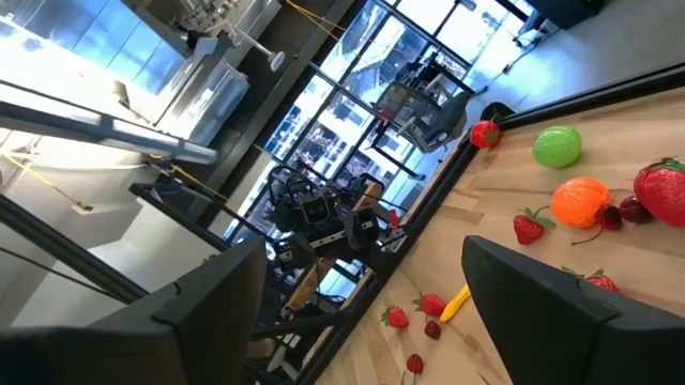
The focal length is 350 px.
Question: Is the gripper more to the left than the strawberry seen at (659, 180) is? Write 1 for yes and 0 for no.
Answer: 1

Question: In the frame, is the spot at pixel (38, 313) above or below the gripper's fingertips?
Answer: below

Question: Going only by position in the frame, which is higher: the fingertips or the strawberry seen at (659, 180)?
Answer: the strawberry seen at (659, 180)

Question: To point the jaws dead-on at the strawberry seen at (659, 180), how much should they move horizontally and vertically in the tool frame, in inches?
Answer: 9.1 inches to the right; 1.1 inches down

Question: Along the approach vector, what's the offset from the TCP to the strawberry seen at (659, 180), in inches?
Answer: 6.1 inches

